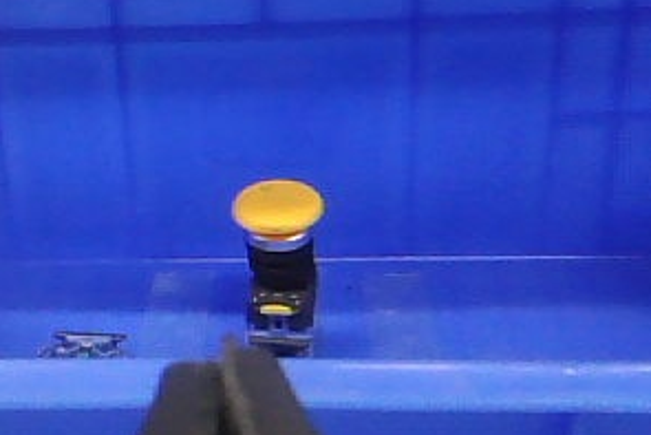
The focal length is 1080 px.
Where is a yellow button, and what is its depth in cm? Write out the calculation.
Position in the image: (274, 208)
Edge pixels: (232, 208), (323, 208)
Size in the image = 323 − 232 = 91 px
Actual size ≈ 3.8 cm
Depth = focal length × actual size ÷ size in the image = 1080 × 3.8 ÷ 91 = 45.1 cm
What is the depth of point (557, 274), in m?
0.534
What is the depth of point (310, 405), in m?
0.209
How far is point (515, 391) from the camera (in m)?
0.208
